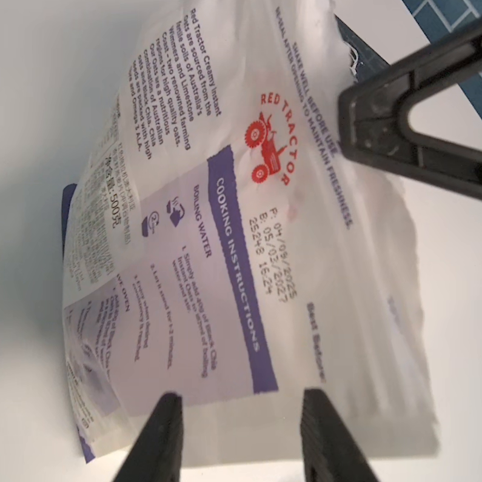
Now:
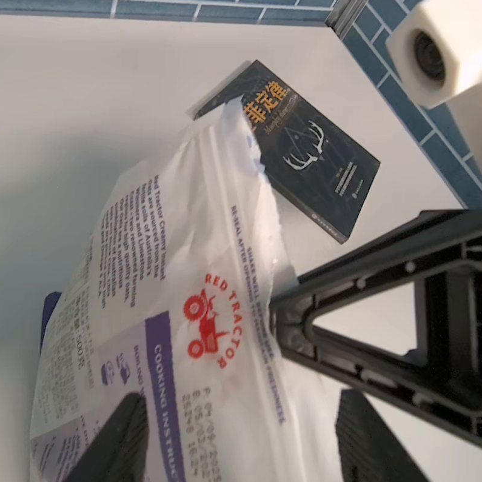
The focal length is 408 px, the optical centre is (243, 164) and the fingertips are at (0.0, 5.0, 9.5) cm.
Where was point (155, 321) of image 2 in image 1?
[218, 157]
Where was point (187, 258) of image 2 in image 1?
[242, 86]
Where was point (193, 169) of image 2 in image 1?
out of view
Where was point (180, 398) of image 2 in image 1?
[246, 223]
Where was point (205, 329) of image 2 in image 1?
[266, 151]
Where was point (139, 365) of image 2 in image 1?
[197, 202]
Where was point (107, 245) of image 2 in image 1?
[140, 96]
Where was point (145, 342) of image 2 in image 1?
[207, 179]
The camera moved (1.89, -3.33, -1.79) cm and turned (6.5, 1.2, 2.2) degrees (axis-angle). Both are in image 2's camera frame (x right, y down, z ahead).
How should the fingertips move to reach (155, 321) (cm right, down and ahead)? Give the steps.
In image 1: (218, 157)
Lens distortion: small, but non-square pixels can throw off triangulation
Depth by eye ≈ 13.6 cm
Right of the camera ≈ -2.9 cm
Down from the camera ≈ 4.8 cm
From the fingertips = (right, down, depth) − fingertips = (-2.9, 4.8, 13.6) − (0.0, 5.0, 9.5) = (-2.9, -0.2, 4.1) cm
Is that point where the fingertips would close? no
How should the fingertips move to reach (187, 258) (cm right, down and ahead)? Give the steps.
In image 1: (242, 86)
Lens distortion: small, but non-square pixels can throw off triangulation
Depth by eye ≈ 13.7 cm
Right of the camera ≈ -1.9 cm
Down from the camera ≈ 2.9 cm
From the fingertips = (right, down, depth) − fingertips = (-1.9, 2.9, 13.7) − (0.0, 5.0, 9.5) = (-1.9, -2.1, 4.2) cm
Is that point where the fingertips would close? no
